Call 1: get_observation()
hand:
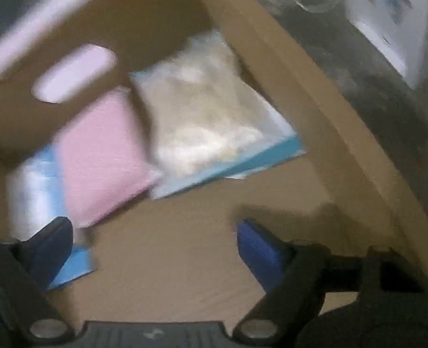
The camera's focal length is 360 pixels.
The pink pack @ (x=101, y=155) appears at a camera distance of 27.9 centimetres.
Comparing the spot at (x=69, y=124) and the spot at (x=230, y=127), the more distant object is the spot at (x=69, y=124).
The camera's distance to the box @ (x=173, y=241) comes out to 25.3 centimetres.
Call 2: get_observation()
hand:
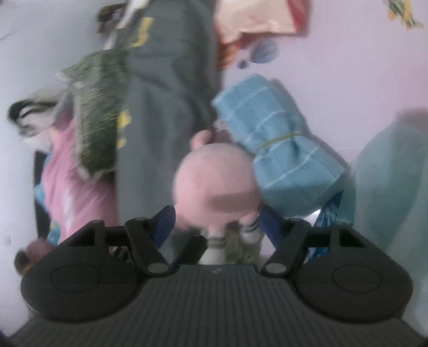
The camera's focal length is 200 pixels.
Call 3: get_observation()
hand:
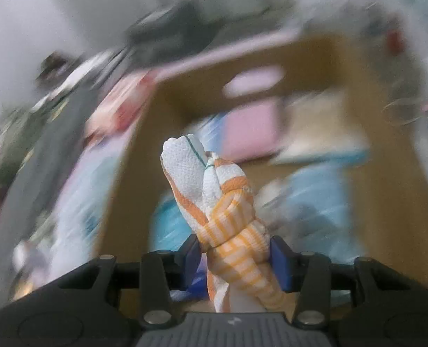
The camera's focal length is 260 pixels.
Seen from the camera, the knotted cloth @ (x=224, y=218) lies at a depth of 12.2 centimetres.
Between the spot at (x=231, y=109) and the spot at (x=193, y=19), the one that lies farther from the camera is the spot at (x=193, y=19).
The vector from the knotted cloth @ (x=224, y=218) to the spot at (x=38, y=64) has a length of 337.5 centimetres.
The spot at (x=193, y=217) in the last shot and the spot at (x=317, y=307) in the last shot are 8.7 centimetres apart.
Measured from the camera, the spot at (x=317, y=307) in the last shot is 5.8 centimetres away.
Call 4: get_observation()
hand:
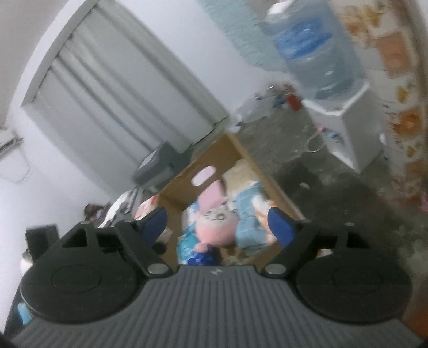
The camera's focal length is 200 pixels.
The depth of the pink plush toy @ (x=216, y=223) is 37.9 centimetres.
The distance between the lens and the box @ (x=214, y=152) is 54.9 centimetres.
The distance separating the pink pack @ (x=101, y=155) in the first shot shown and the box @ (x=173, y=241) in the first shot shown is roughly 9.2 centimetres.
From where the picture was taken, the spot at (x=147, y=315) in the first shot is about 23.9 centimetres away.
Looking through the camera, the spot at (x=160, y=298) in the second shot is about 4.5 centimetres away.
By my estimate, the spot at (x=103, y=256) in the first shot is 26.7 centimetres from the camera.
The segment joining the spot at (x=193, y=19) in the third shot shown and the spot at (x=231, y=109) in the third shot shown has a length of 170.9 centimetres.
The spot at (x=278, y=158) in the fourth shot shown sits 127.3 centimetres from the camera.
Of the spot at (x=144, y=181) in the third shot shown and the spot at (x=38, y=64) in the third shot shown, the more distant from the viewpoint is the spot at (x=38, y=64) in the third shot shown.
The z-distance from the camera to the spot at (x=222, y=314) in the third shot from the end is 4.1 centimetres.
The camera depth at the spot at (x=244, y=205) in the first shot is 24.3 centimetres.
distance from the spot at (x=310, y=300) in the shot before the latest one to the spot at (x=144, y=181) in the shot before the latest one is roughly 27.1 centimetres
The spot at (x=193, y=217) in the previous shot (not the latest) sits 13.5 centimetres from the camera.
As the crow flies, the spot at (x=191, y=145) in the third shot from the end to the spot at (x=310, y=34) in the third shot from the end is 20.2 centimetres.
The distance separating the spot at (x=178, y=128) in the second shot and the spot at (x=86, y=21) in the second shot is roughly 288.8 centimetres.
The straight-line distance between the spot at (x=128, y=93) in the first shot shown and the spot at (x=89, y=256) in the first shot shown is 14.4 centimetres.
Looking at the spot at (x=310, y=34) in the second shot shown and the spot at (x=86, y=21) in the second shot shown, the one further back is the spot at (x=86, y=21) in the second shot shown.
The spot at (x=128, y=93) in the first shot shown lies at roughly 30.3 centimetres from the camera.
